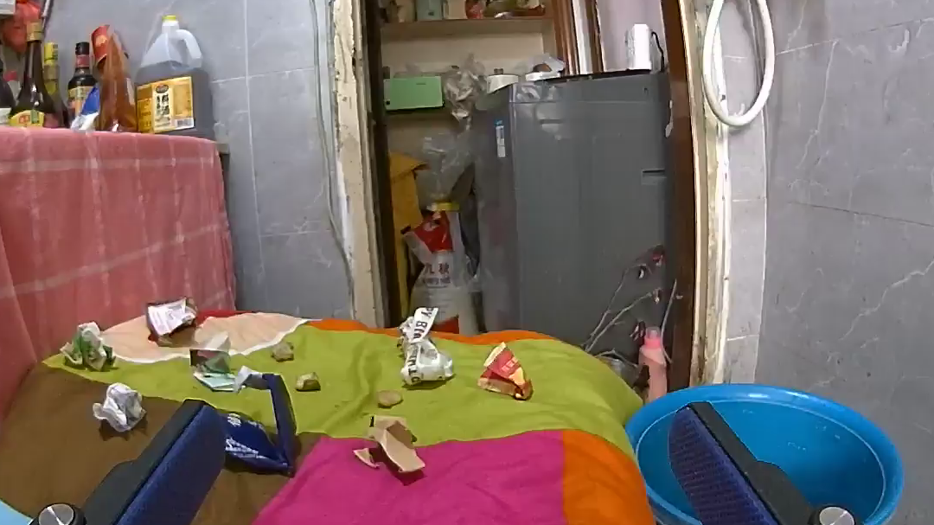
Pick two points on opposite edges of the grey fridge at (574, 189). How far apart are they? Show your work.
Physical span ≈ 67.8 cm
Opposite edges: (566, 78), (585, 339)
Apparent span = √((585 − 566)² + (339 − 78)²) = 262 px
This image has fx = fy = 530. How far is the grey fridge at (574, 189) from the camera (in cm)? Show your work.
Distance = focal length × physical span ÷ apparent span = 530 × 67.8 ÷ 262 = 137.2 cm
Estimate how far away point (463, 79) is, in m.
2.044
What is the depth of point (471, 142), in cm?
176.6
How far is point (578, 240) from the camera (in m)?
1.330
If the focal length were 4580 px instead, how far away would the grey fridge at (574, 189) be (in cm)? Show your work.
Distance = focal length × physical span ÷ apparent span = 4580 × 67.8 ÷ 262 = 1185.2 cm
